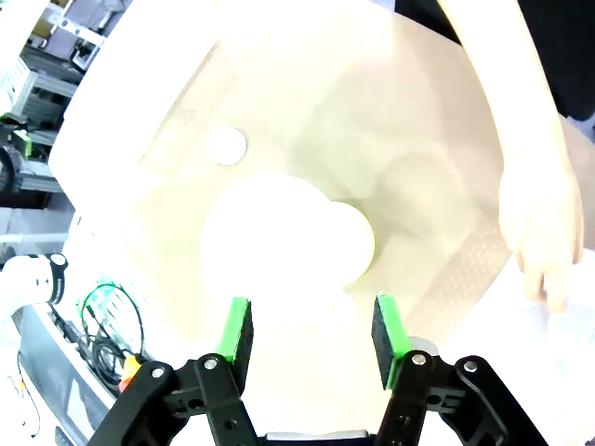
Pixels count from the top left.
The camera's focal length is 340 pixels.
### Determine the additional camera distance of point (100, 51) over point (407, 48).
10.2 cm

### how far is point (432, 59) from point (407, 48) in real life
3.8 cm

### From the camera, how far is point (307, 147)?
44.2 cm

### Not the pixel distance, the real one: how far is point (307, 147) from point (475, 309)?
30.3 cm

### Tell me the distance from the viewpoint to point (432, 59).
39.0 cm

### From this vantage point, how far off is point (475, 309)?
36.5 cm

